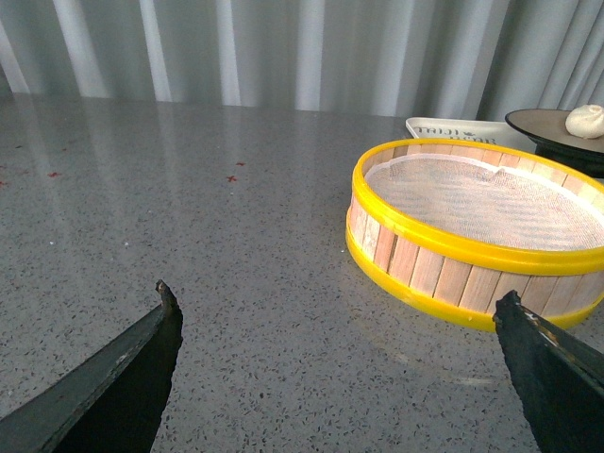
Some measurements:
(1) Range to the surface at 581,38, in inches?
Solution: Roughly 25.4 in.
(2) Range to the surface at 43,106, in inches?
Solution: Roughly 28.6 in.
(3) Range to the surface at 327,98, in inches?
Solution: Roughly 29.1 in.
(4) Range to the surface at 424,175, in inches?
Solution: Roughly 16.2 in.
